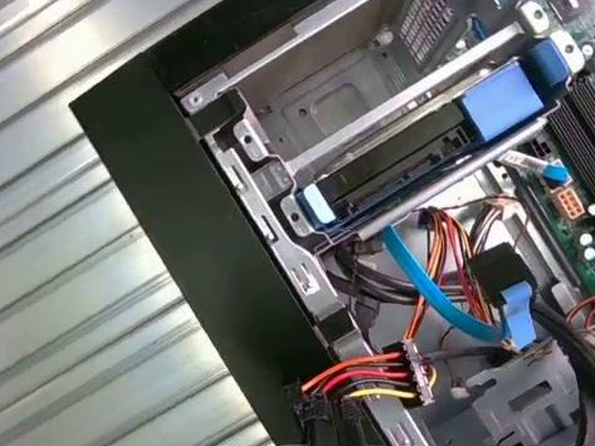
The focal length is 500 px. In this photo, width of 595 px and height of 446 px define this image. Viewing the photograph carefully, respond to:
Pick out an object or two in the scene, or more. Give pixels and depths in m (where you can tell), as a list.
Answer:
- disk (429,157): 0.202 m
- power wires (372,376)
- drive cage (366,77): 0.353 m

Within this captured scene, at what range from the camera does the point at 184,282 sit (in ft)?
0.612

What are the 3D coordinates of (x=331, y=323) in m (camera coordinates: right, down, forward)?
(0.013, 0.038, 0.190)

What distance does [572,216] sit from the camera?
0.325m

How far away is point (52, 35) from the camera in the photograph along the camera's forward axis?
0.364m

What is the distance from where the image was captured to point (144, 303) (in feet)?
1.194

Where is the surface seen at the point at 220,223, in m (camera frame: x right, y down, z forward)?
(-0.029, 0.000, 0.185)

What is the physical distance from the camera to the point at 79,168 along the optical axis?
1.202ft

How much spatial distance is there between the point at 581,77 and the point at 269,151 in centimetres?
23.7

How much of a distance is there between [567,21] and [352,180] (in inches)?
9.36

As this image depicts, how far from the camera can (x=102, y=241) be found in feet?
1.197

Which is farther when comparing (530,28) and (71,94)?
(71,94)

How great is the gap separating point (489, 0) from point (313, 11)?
83mm

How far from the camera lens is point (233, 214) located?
18.5 centimetres

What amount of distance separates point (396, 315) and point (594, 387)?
0.426 ft

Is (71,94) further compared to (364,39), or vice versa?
(71,94)

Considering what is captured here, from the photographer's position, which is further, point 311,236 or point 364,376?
point 311,236

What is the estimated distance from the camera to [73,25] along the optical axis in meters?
0.362
